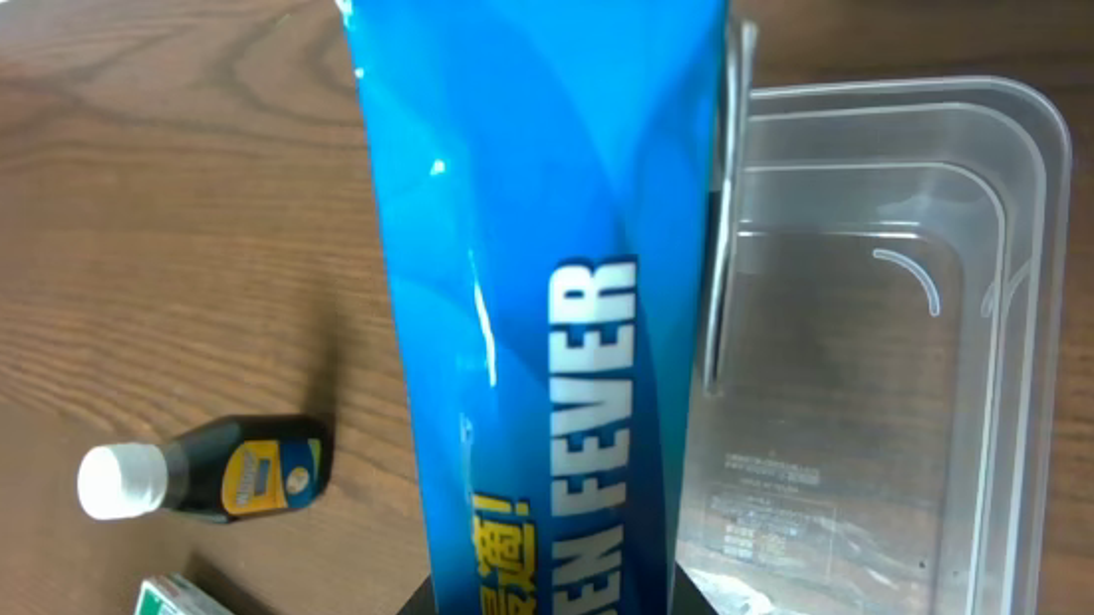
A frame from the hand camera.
<question>If this image were mirrored left-to-right, would the packet @ (537, 102) then be to the right or left of the bottle @ (247, 467)?</question>
<answer>Left.</answer>
<question>At a constant speed, which of the packet @ (537, 102) or the bottle @ (247, 467) would the camera reach sooner if heading straight for it?</question>
<answer>The packet.</answer>
<question>With one ping from a sonar on the camera, would it pick up the echo off the packet @ (537, 102) before the one off the bottle @ (247, 467)?</question>
<answer>Yes.</answer>
<question>If this photo were rotated a full 360 degrees, would the bottle @ (247, 467) end up to the left or right of the packet @ (537, 102)?</question>
<answer>Left.</answer>
<question>To put the container @ (860, 546) at the image centre by turning the camera, should the camera turn left or right?</question>
<answer>Right.</answer>
